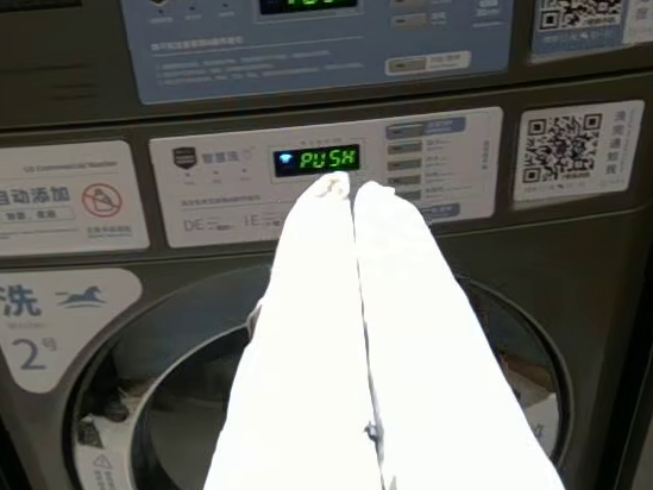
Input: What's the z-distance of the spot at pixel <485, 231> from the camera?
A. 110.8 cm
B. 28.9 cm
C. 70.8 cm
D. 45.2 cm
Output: C
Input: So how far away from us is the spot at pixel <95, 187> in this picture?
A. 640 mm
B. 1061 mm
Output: A
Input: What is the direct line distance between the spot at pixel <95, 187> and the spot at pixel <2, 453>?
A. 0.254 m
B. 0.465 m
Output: B
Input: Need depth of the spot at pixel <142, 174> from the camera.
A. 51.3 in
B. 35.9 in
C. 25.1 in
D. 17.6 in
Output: C
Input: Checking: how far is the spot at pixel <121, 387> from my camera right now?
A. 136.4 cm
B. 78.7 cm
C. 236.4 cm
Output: B
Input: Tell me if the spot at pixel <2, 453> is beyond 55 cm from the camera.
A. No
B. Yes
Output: B
